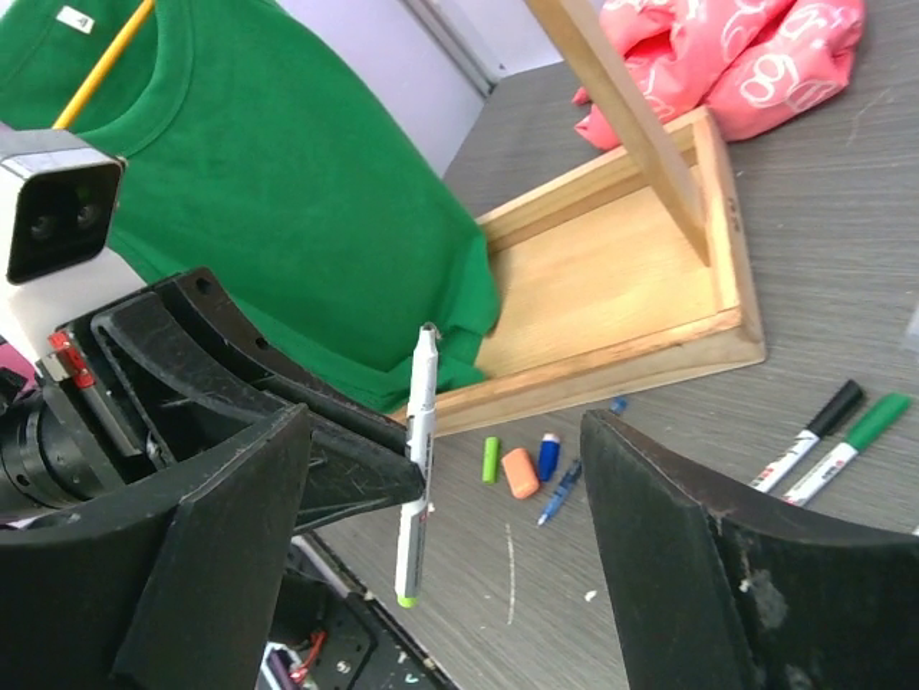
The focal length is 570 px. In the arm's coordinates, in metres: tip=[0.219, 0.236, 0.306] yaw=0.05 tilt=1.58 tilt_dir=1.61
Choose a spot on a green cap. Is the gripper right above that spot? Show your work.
Green cap: pixel (892, 406)
Going straight down, the gripper lands at: (779, 637)
Offset right in the picture ≈ 0.105 m
Offset up in the picture ≈ 0.106 m
Picture right, in the arm's axes = (cos(yaw), sin(yaw)) = (cos(0.05), sin(0.05)) = (0.999, 0.050)
Picture up, in the arm's axes = (-sin(yaw), cos(yaw)) = (-0.050, 0.999)
Move = offset right × picture right + offset up × picture up = 0.105 × (0.999, 0.050) + 0.106 × (-0.050, 0.999) = (0.100, 0.111) m
New position = tip + move = (0.219, 0.236) + (0.100, 0.111) = (0.319, 0.347) m
Distance to move = √(0.100² + 0.111²) = 0.149 m
Lined up (within 0.02 m)? 0.149 ≥ 0.02, so no
